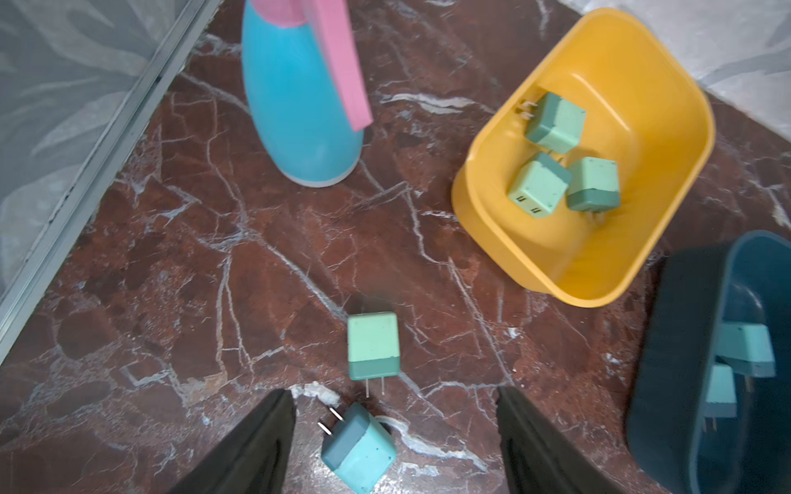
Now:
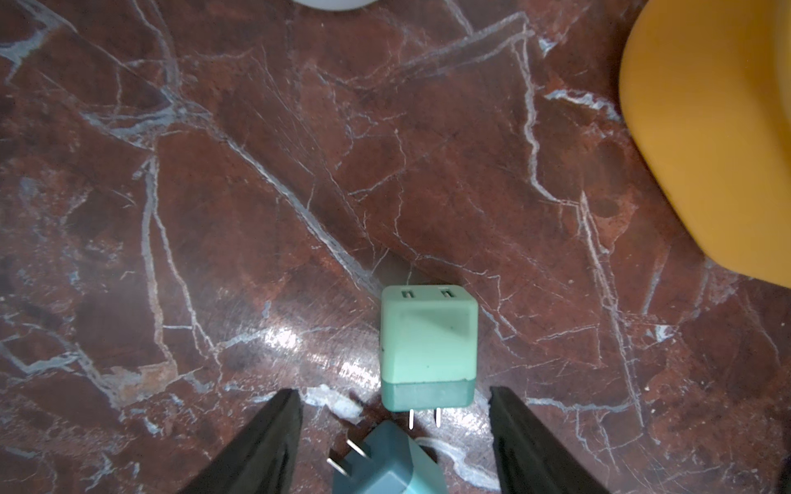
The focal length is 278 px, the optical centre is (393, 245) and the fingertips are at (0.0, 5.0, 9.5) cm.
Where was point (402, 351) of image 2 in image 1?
[357, 342]
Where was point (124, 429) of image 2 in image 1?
[188, 422]
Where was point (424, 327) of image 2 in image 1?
[368, 328]
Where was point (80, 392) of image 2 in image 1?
[165, 397]
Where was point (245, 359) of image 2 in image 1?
[268, 367]
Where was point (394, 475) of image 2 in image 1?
[358, 423]
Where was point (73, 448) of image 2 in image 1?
[153, 440]
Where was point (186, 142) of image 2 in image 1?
[246, 247]
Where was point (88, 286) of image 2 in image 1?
[183, 327]
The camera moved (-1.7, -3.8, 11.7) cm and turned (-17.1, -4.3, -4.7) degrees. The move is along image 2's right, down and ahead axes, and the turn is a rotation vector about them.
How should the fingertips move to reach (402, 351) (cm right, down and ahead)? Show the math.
In image 1: (357, 342)
Lens distortion: small
Without the rotation = (357, 342) rotated by (17.1, 4.3, 4.7) degrees = (375, 253)
Shift in y = 253 - 351 = -98 px
Pixels from centre = 253 - 245 = 8 px
Depth = (focal length * move down - pixels from centre * move ahead) / shift = (278 * (-3.8) - 8 * 11.7) / (-98) = (-1056.4 - 93.6) / (-98) = -1150 / (-98) = 11.7 cm
Right of the camera: about 0.4 cm
Down from the camera: about 4.2 cm
From the fingertips = (right, down, depth) - fingertips = (0.4, 4.2, 11.7) - (0.0, 5.0, 9.5) = (0.4, -0.8, 2.2) cm
Between the fingers? no
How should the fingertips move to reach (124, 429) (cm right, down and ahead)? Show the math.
In image 1: (188, 422)
Lens distortion: small
Without the rotation = (188, 422) rotated by (17.1, 4.3, 4.7) degrees = (231, 303)
Shift in y = 303 - 429 = -126 px
Pixels from centre = 303 - 245 = 58 px
Depth = (focal length * move down - pixels from centre * move ahead) / shift = (278 * (-3.8) - 58 * 11.7) / (-126) = (-1056.4 - 678.6) / (-126) = -1735 / (-126) = 13.8 cm
Right of the camera: about -13.4 cm
Down from the camera: about 8.6 cm
From the fingertips = (right, down, depth) - fingertips = (-13.4, 8.6, 13.8) - (0.0, 5.0, 9.5) = (-13.4, 3.6, 4.3) cm
Between the fingers? no
